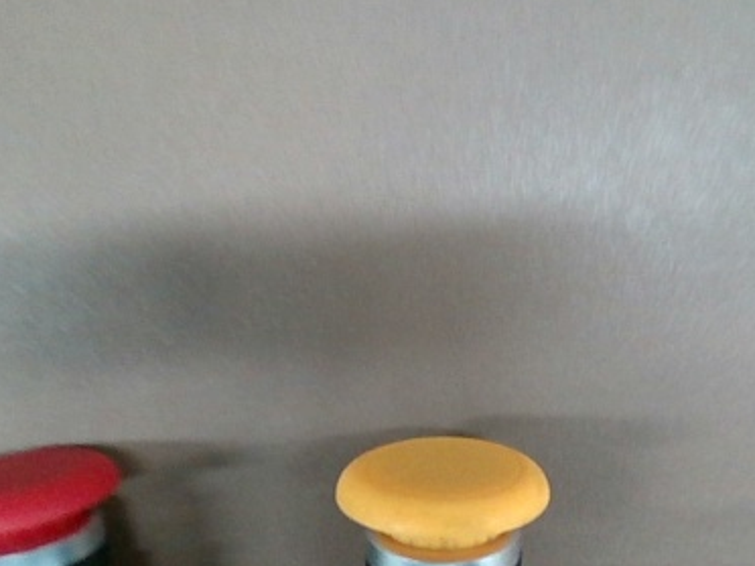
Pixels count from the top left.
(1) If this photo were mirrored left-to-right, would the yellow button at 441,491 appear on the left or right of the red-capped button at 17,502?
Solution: left
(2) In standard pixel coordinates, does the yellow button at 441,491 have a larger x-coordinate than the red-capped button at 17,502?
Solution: yes
